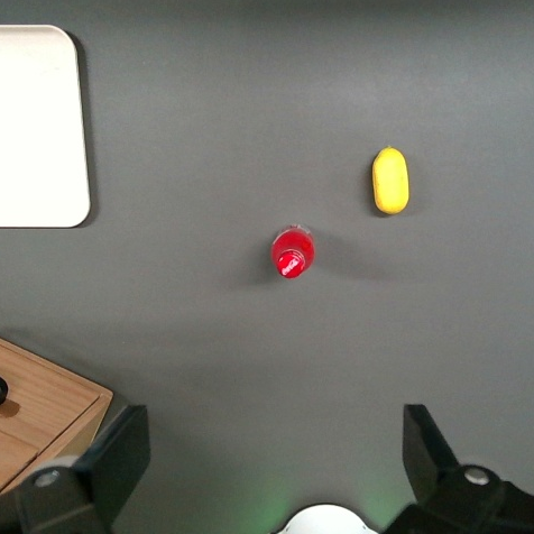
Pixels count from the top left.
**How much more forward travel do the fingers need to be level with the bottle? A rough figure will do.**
About 37 cm

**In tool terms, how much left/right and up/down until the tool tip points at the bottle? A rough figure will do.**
Right: 0 cm / up: 3 cm

